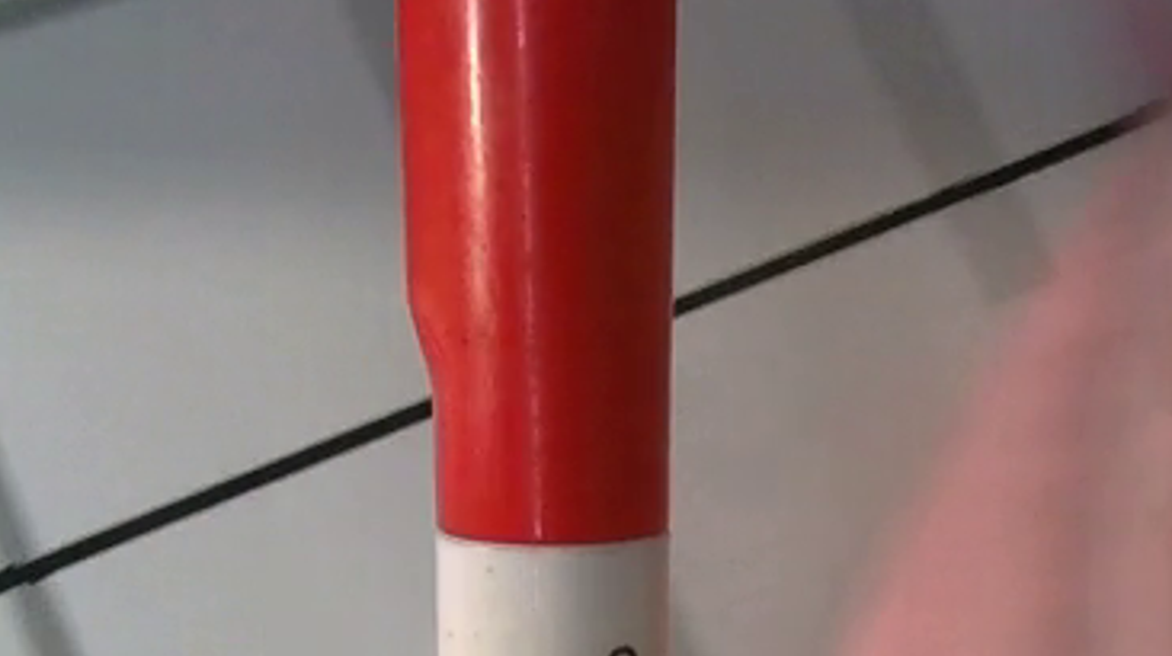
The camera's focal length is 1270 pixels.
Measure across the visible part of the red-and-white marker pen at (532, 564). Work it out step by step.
Physical span ≈ 1.4 cm
Edge pixels: (440, 564), (664, 564)
Span in the image = 664 − 440 = 224 px
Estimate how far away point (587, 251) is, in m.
0.075
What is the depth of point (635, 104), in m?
0.075
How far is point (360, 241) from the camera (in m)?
0.239
